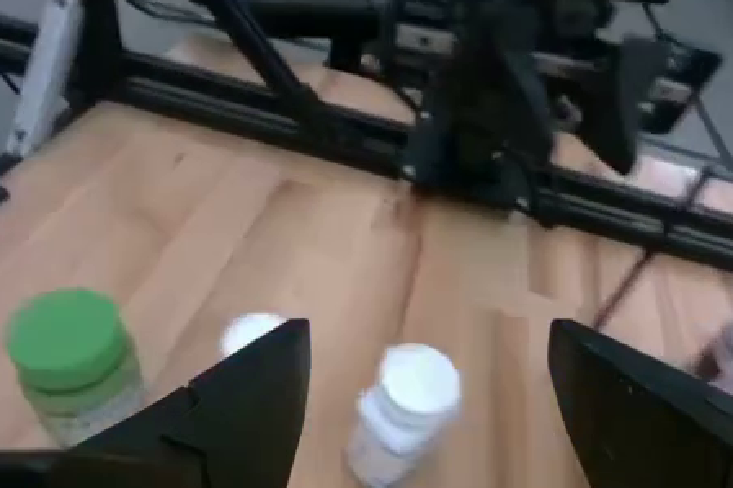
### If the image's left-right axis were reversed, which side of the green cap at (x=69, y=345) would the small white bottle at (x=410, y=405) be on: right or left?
left

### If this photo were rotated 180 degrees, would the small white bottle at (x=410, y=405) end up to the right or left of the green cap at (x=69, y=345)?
left

